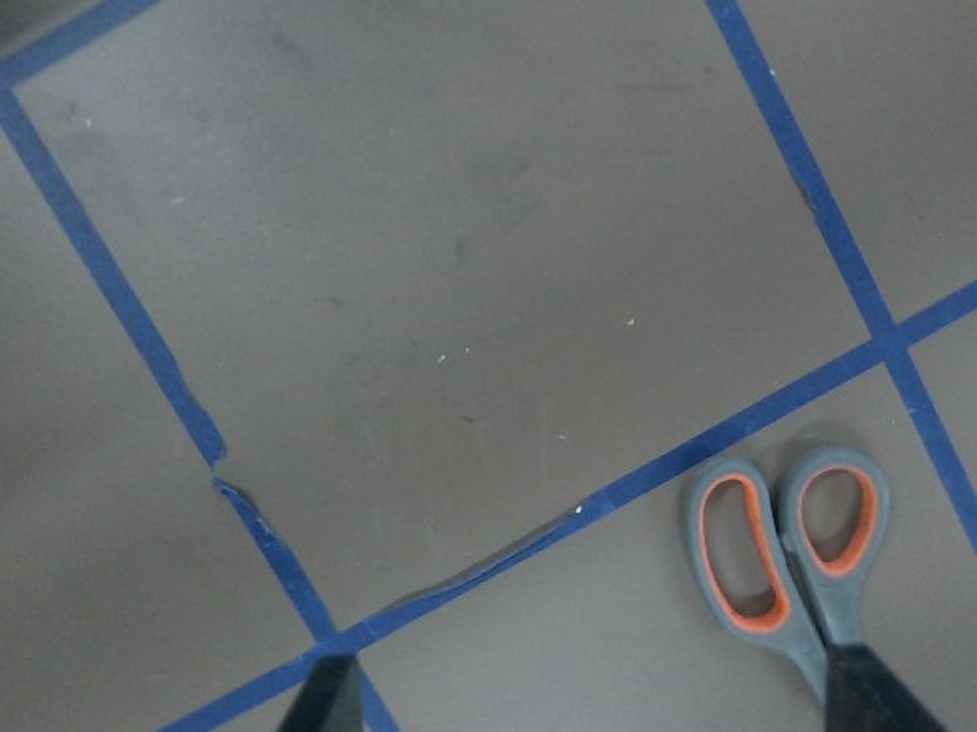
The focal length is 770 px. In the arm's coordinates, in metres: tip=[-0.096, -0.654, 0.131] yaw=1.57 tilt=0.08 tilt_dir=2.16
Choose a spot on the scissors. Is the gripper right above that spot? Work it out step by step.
Scissors: at (812, 612)
Going straight down, the gripper lands at: (545, 522)
Gap right in the picture ≈ 0.100 m
Gap up in the picture ≈ -0.038 m
Picture right, in the arm's axes = (cos(yaw), sin(yaw)) = (cos(1.57), sin(1.57)) = (0.001, 1.000)
Picture up, in the arm's axes = (-sin(yaw), cos(yaw)) = (-1.000, 0.001)
Move = gap right × picture right + gap up × picture up = 0.100 × (0.001, 1.000) + (-0.038) × (-1.000, 0.001) = (0.038, 0.100) m
Target = tip + move = (-0.096, -0.654) + (0.038, 0.100) = (-0.058, -0.554) m
Length of the move = √(0.038² + 0.100²) = 0.107 m
Lined up (within 0.02 m)? 0.107 ≥ 0.02, so no
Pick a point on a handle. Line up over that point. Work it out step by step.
Handle: at (830, 582)
Going straight down, the gripper lands at: (545, 522)
Gap right in the picture ≈ 0.105 m
Gap up in the picture ≈ -0.024 m
Picture right, in the arm's axes = (cos(yaw), sin(yaw)) = (cos(1.57), sin(1.57)) = (0.001, 1.000)
Picture up, in the arm's axes = (-sin(yaw), cos(yaw)) = (-1.000, 0.001)
Move = gap right × picture right + gap up × picture up = 0.105 × (0.001, 1.000) + (-0.024) × (-1.000, 0.001) = (0.024, 0.105) m
Target = tip + move = (-0.096, -0.654) + (0.024, 0.105) = (-0.072, -0.549) m
Length of the move = √(0.024² + 0.105²) = 0.108 m
Lined up already (within 0.02 m)? 0.108 ≥ 0.02, so no
